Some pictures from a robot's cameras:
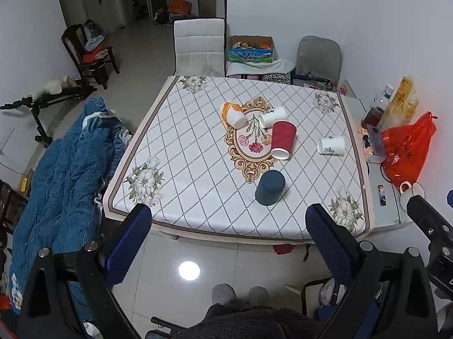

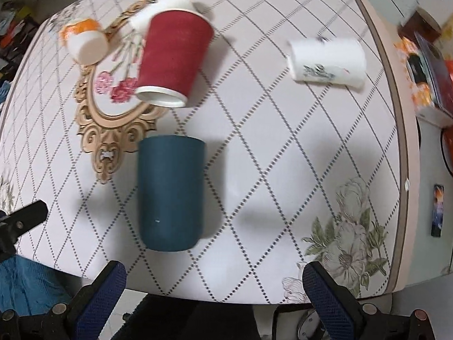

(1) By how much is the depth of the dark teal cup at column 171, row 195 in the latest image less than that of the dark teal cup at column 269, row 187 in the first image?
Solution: 28.8 cm
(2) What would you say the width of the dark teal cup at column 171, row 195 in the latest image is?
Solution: 6.5 cm
